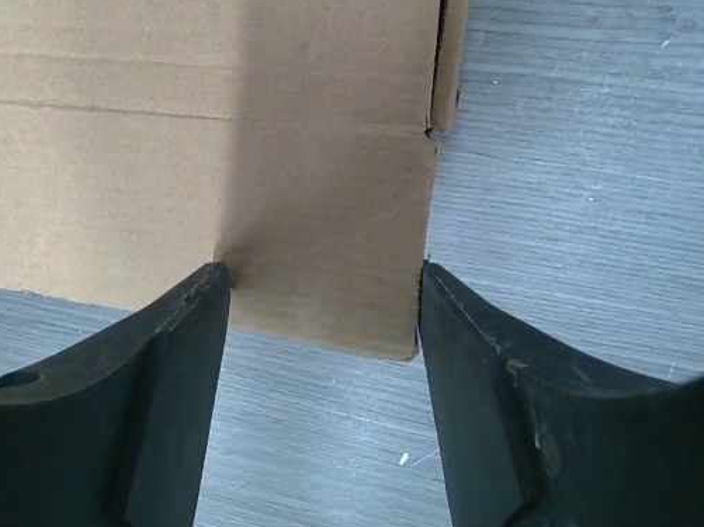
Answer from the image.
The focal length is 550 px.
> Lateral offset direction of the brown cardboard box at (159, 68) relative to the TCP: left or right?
left
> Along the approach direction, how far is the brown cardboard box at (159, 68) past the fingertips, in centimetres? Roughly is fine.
3
